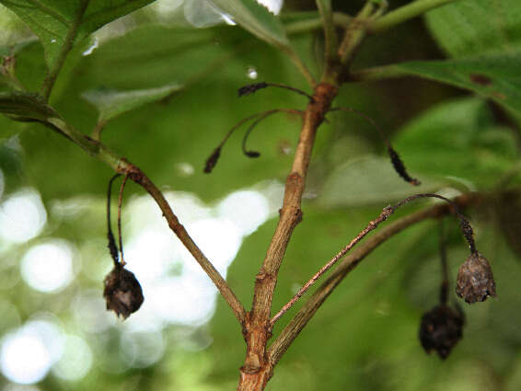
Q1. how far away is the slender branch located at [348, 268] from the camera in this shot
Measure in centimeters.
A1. around 18.3 centimetres

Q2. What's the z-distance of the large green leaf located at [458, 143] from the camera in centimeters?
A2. around 31.5 centimetres

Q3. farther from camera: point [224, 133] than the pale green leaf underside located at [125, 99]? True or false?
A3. true

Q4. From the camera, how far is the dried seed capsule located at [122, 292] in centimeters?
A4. around 18.8 centimetres

